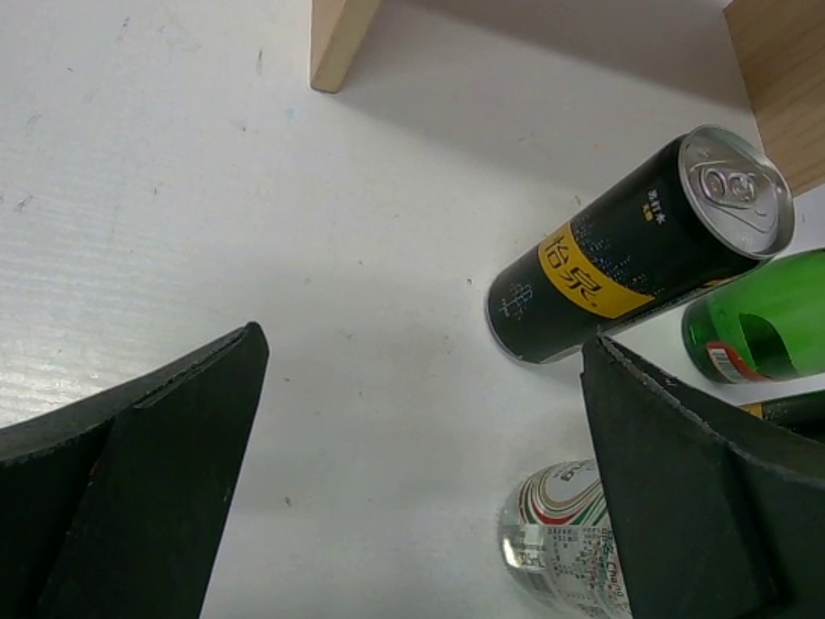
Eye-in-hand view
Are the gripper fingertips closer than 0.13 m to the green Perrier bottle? No
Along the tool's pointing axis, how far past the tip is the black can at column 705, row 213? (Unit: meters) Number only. 0.063
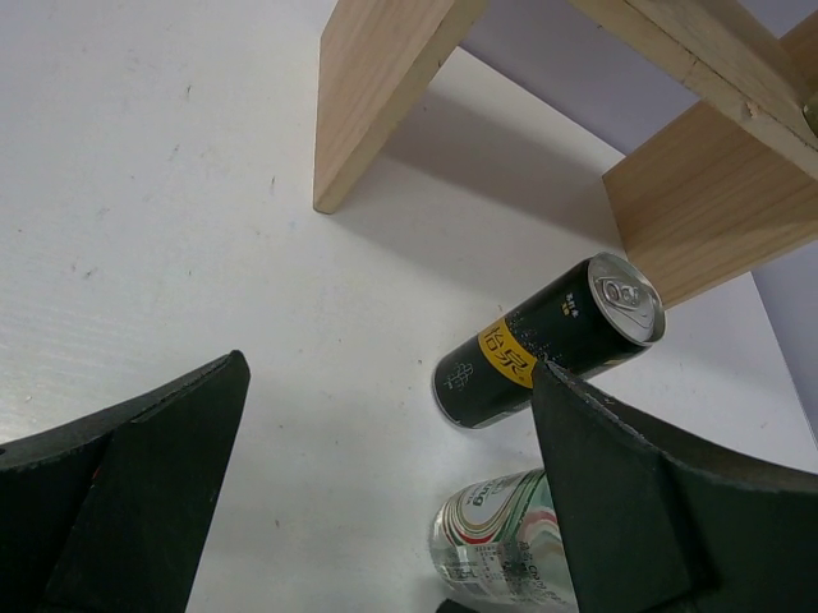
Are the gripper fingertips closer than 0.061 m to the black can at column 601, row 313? No
